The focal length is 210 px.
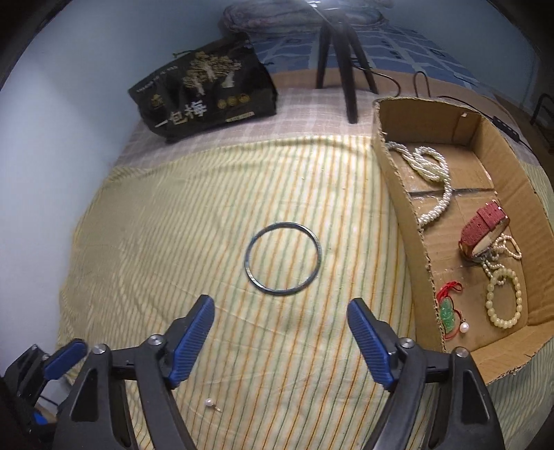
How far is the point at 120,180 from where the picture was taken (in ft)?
1.12

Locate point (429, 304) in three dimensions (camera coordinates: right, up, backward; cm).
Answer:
(9.2, -3.9, -10.1)

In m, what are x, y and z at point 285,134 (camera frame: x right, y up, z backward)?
(0.010, 0.145, -0.266)

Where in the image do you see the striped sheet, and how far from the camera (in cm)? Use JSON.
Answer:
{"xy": [173, 225], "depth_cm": 24.8}

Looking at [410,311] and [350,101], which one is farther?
[350,101]

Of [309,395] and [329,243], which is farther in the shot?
[329,243]

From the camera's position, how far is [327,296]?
6.71 inches

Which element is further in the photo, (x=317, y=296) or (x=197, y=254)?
(x=197, y=254)

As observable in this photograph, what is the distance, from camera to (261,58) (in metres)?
0.48

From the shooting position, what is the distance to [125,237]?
26.6 cm

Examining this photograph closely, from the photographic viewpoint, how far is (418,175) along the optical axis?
18.4 cm

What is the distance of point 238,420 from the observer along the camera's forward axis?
5.55 inches

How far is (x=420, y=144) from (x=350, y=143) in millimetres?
92

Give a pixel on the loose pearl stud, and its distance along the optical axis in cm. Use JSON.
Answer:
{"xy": [208, 402], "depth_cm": 15.0}

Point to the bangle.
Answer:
(284,259)

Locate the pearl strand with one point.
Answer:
[435,177]

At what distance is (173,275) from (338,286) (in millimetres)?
175

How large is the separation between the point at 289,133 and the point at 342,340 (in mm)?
256

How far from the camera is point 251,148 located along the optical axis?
26.3cm

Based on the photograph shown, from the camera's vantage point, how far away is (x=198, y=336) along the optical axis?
0.09 meters

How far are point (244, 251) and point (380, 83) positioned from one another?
38.8 cm
